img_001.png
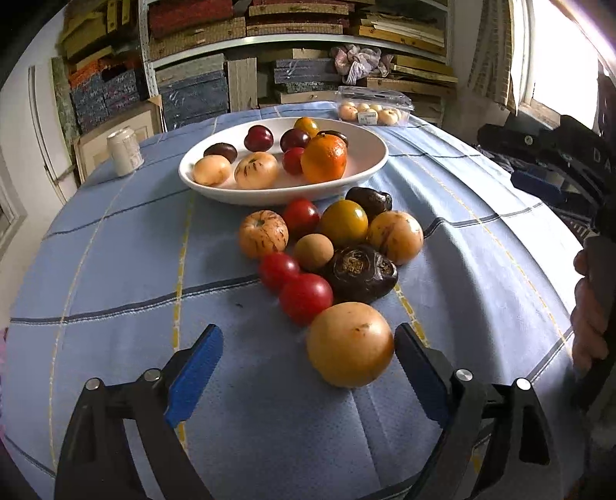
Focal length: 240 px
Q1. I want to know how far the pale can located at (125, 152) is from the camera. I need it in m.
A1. 0.299 metres.

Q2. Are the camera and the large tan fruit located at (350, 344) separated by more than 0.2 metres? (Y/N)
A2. N.

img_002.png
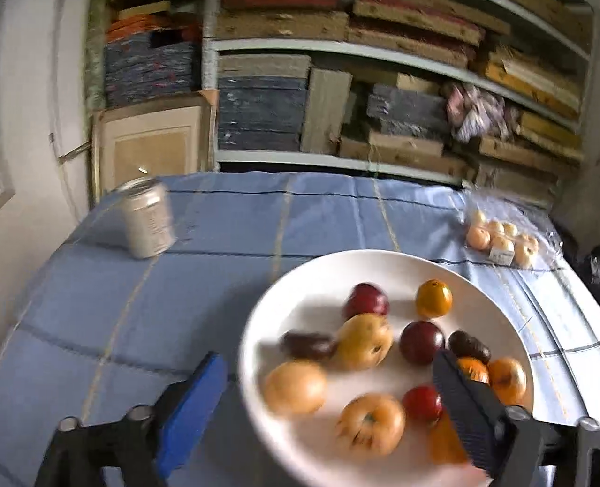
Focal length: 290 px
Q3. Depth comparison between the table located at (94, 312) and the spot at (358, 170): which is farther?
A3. The spot at (358, 170).

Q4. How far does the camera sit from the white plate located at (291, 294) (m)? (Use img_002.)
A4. 0.258 metres.

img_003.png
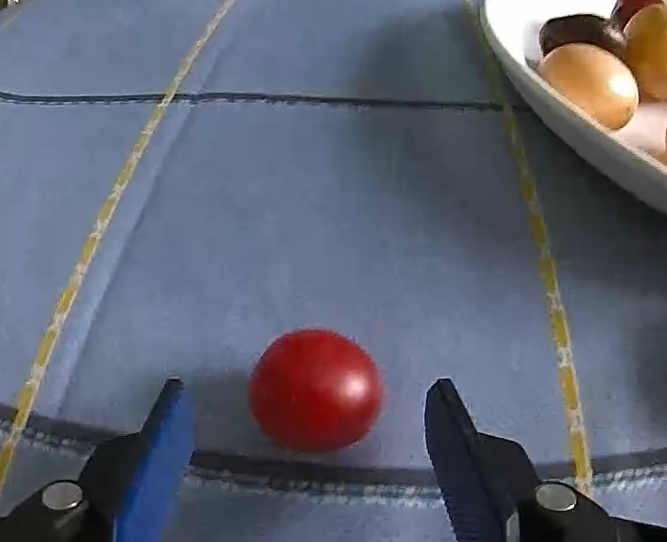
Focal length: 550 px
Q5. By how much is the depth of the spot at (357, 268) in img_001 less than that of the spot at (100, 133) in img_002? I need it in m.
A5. 0.915 metres.

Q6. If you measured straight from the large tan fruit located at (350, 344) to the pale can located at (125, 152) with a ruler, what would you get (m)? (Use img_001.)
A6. 0.470 metres.

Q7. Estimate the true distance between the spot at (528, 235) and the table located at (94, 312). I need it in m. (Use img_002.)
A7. 0.612 metres.

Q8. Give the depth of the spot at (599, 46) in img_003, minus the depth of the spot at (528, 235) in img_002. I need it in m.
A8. -0.155 metres.

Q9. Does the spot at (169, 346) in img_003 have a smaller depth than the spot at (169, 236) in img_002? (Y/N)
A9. Y.

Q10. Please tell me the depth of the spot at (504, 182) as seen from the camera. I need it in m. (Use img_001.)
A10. 0.289 metres.

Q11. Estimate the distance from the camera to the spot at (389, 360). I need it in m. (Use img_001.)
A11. 0.105 metres.

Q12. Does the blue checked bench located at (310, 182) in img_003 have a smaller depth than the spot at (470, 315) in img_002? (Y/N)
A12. Y.

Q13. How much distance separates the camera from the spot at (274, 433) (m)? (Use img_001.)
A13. 0.101 metres.

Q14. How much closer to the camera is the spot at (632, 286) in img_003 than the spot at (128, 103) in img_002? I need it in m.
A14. 0.944 metres.

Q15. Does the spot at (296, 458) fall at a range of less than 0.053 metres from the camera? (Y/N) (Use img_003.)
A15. N.

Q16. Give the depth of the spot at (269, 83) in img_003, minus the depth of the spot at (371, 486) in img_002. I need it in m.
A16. 0.118 metres.

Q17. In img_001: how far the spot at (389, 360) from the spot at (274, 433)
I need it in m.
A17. 0.072 metres.

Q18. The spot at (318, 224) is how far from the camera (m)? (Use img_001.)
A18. 0.184 metres.

